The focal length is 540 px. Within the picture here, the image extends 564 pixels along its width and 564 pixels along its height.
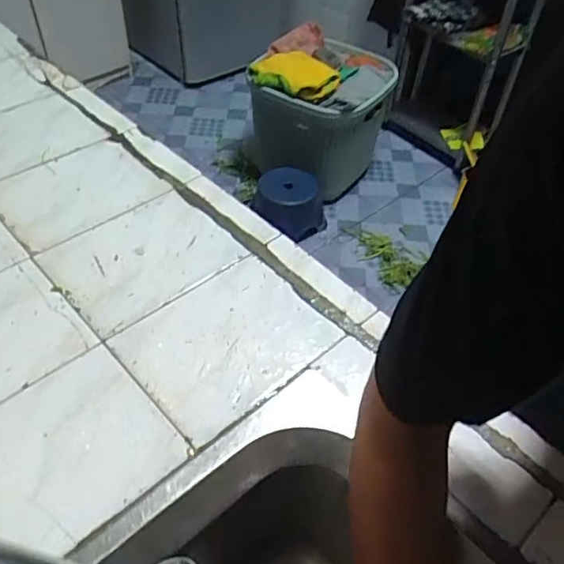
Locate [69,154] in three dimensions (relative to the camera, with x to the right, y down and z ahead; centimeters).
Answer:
(-27.8, -16.7, 71.2)

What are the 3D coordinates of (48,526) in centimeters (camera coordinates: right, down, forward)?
(-17.4, 18.3, 40.6)

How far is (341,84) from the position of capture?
1.556 meters

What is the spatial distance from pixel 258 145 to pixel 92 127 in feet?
3.312

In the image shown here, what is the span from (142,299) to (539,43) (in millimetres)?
1657

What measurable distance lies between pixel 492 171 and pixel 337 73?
0.627 metres

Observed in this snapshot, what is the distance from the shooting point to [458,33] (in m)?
1.702

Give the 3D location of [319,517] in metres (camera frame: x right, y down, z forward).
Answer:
(0.041, 0.254, 0.586)

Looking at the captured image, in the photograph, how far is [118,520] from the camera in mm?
412

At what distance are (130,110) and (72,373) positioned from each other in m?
1.727

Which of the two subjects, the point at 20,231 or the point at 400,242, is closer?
the point at 20,231

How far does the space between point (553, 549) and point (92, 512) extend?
355 mm

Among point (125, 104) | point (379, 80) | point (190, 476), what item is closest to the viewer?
point (190, 476)

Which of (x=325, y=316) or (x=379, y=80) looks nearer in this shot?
(x=325, y=316)

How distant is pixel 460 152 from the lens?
1842 mm

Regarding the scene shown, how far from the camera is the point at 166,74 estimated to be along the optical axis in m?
2.208

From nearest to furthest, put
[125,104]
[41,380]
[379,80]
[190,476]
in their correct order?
[190,476] → [41,380] → [379,80] → [125,104]

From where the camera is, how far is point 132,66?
2.168 meters

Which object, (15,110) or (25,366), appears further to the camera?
(15,110)

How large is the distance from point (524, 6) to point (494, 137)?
0.389m

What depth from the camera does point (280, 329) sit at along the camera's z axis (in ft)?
1.792

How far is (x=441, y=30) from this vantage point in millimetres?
1725

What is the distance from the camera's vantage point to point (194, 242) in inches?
24.35
